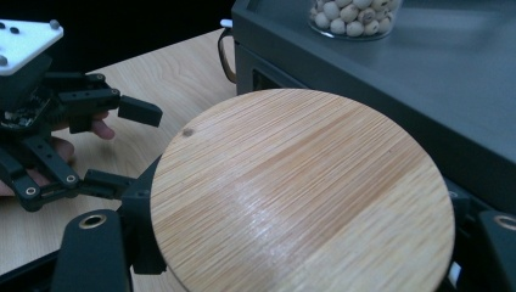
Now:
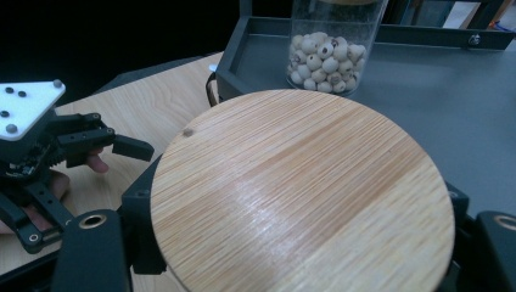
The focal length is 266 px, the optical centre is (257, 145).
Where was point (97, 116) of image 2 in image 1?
[102, 77]
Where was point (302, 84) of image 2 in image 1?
[328, 27]
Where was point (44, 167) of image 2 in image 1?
[43, 122]
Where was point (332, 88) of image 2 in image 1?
[364, 28]
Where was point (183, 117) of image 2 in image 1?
[192, 88]
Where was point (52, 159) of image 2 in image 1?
[53, 116]
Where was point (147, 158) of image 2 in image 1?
[155, 123]
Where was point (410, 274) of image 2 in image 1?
on the gripper
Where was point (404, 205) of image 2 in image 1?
on the gripper
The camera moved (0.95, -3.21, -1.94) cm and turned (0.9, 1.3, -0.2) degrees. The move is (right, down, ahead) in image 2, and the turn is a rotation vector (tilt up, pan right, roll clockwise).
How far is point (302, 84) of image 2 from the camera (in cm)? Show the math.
Match in image 1: (328, 27)
Lens distortion: small
Corrected for the turn = (328, 27) rotated by (-0.9, -1.3, 0.2) degrees = (322, 33)
Shift in y = 33 - 84 = -51 px
Pixels from centre = 33 - 145 = -112 px
Depth = (focal length * move down - pixels from centre * move ahead) / shift = (266 * (-3.21) - (-112) * (-1.94)) / (-51) = (-853.86 - 217.28) / (-51) = -1071.14 / (-51) = 21.0 cm
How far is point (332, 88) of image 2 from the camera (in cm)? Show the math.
Match in image 1: (364, 28)
Lens distortion: small
Corrected for the turn = (364, 28) rotated by (-0.9, -1.3, 0.2) degrees = (357, 34)
Shift in y = 34 - 88 = -54 px
Pixels from centre = 34 - 145 = -111 px
Depth = (focal length * move down - pixels from centre * move ahead) / shift = (266 * (-3.21) - (-111) * (-1.94)) / (-54) = (-853.86 - 215.34) / (-54) = -1069.2 / (-54) = 19.8 cm
